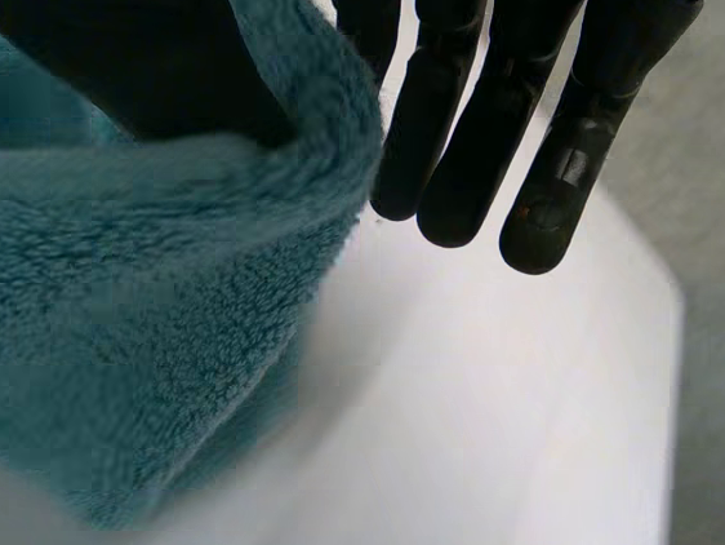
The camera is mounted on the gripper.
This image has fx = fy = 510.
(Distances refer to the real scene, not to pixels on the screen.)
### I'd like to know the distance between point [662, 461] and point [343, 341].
Close to 32.3 cm.

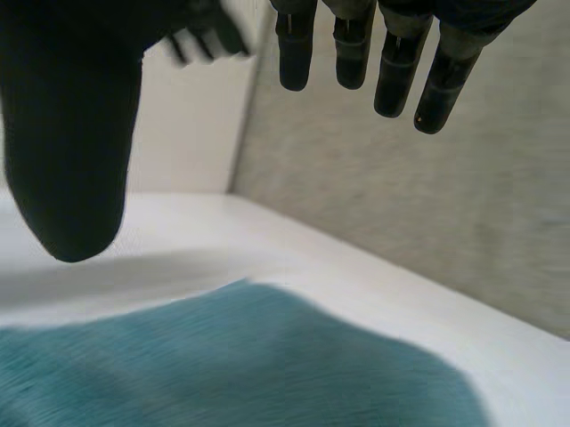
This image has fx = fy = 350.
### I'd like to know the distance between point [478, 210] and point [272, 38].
Close to 59.9 cm.

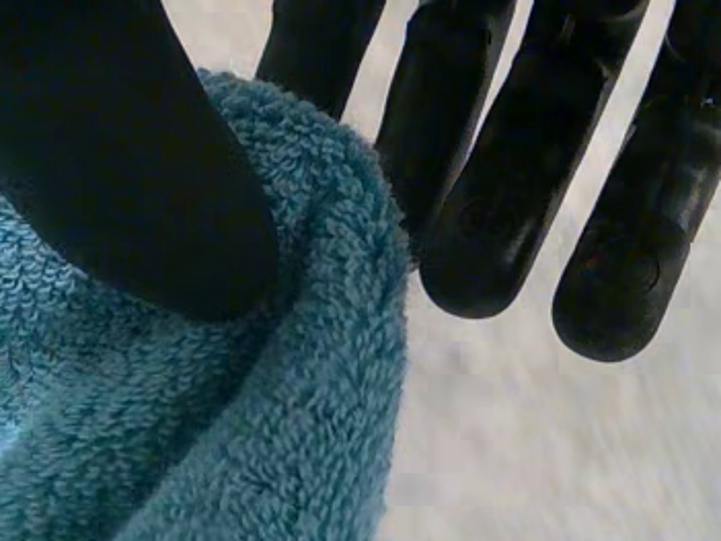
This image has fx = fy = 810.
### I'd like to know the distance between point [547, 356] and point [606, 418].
Close to 6.6 cm.

